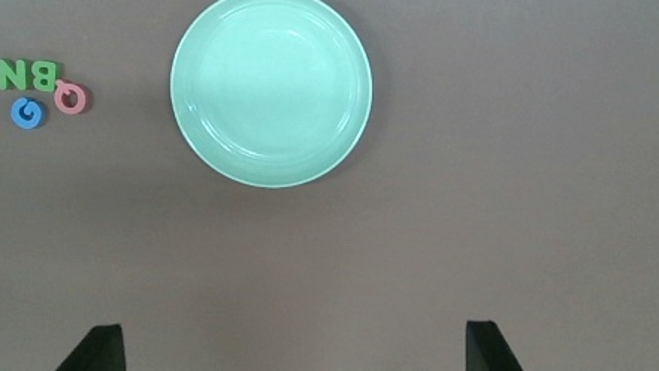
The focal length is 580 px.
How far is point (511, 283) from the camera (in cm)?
62.8
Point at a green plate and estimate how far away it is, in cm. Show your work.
Location: (272, 86)
Endpoints: (171, 88), (371, 88)
Size in the image = 371 - 171 = 200 px
Real size: about 19.7 cm
Distance from the camera = focal length * real size / size in the image = 580 * 19.7 / 200 = 57.1 cm
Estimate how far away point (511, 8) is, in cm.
57.4
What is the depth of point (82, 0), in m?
0.581
